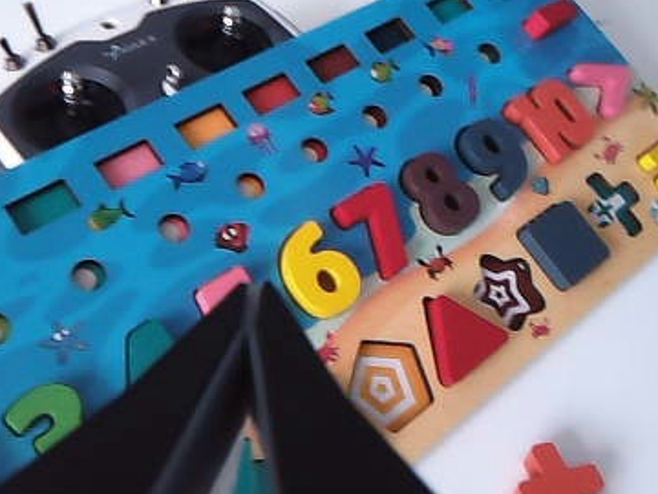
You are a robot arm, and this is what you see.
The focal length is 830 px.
Measured from the camera, the spot at pixel column 410, row 161 is 40 cm away.
The depth at the spot at pixel column 52, row 0 is 52 cm.
The direct distance between the spot at pixel column 410, row 161 and the spot at pixel column 657, row 50 works out to 23 cm.
The distance from the camera to the spot at pixel column 636, row 97 is 48 cm.
The spot at pixel column 483, row 280 appears at a camera distance of 40 cm.
The picture puts the spot at pixel column 618, row 26 at a depth of 55 cm.
From where the picture was taken, the spot at pixel column 355, row 50 is about 43 cm away.
